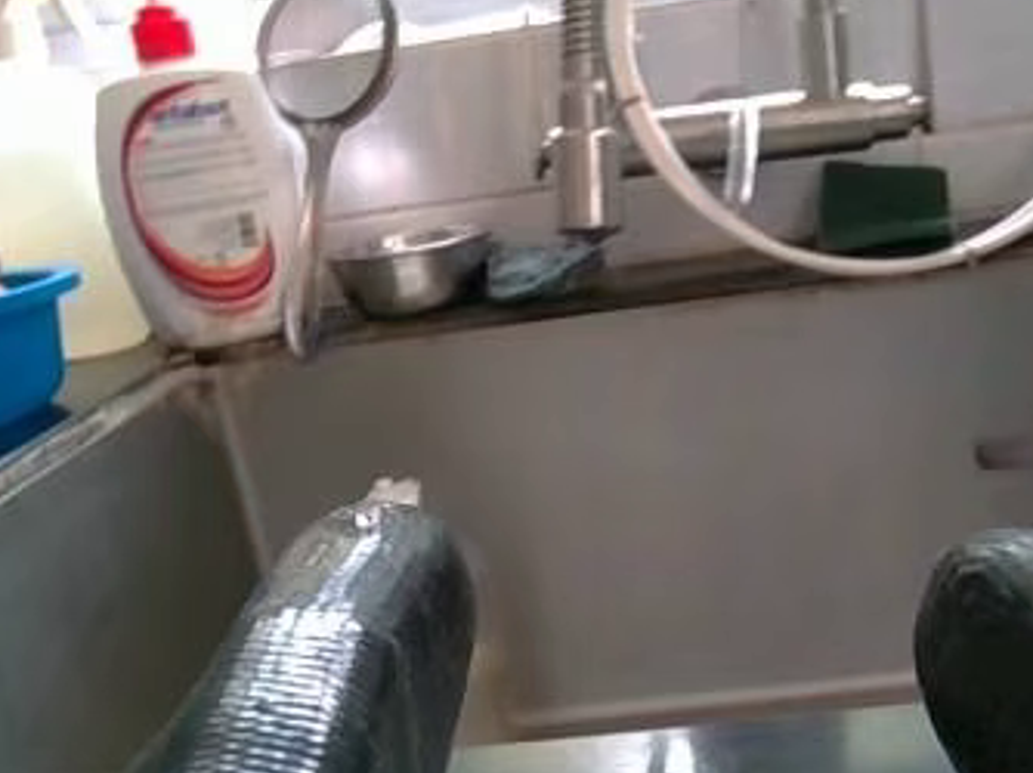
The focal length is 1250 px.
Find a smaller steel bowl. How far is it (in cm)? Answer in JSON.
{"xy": [400, 276], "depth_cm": 60.3}
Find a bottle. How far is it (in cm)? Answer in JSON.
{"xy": [29, 109], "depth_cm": 60.0}
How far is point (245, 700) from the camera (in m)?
0.067
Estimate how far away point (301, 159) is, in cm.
61.1
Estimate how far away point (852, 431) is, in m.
0.609
